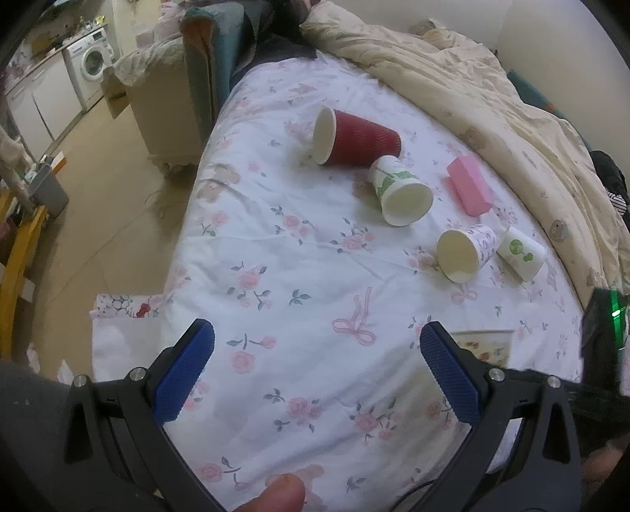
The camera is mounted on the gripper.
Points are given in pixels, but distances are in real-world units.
Distance, point (379, 454) to point (281, 244)?
24.6 cm
quick q: point (379, 454) under 40 cm from the cam? (yes/no)
yes
I need to know which is nearer the camera, point (277, 91) or point (398, 111).
point (277, 91)
Estimate the distance from the camera to point (281, 244).
26.5 cm
Which one is more in the foreground, point (347, 388) or point (323, 150)?
point (347, 388)
